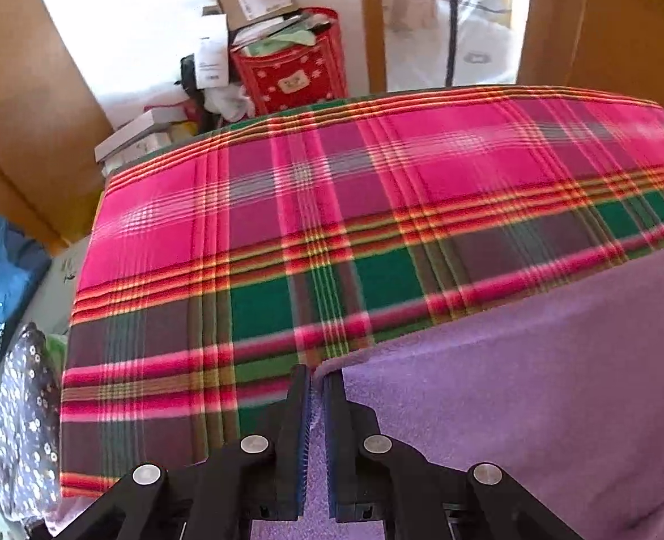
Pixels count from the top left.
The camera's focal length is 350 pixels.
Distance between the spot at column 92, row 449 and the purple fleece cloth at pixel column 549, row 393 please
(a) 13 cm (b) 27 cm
b
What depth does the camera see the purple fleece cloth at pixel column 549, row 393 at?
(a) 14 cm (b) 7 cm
a
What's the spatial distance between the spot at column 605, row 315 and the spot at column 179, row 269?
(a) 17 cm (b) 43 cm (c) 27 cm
c
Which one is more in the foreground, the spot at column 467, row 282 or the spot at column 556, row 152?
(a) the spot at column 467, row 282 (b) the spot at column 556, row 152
a
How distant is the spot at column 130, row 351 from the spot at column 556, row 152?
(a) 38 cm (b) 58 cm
a
